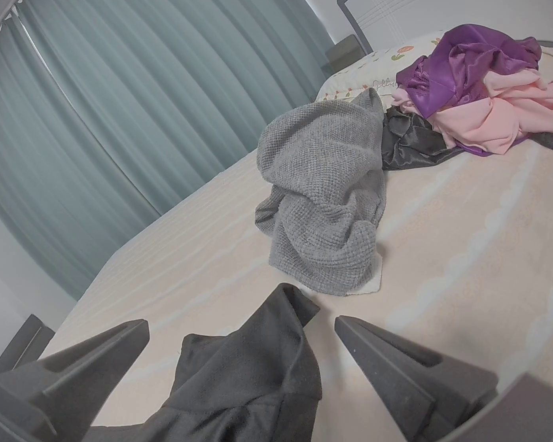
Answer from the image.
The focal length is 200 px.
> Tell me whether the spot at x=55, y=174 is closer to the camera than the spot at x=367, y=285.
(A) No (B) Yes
(A)
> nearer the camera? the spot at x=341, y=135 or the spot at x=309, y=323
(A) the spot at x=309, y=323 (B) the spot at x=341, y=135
(A)
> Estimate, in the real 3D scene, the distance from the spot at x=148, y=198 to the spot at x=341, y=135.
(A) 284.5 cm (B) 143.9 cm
(B)
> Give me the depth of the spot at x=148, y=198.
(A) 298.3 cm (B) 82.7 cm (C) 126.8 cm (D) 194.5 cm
(C)
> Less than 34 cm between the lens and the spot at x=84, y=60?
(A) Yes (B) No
(B)
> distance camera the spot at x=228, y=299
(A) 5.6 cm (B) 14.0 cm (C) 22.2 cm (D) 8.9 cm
(C)
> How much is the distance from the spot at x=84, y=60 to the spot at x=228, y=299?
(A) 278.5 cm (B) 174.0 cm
(B)
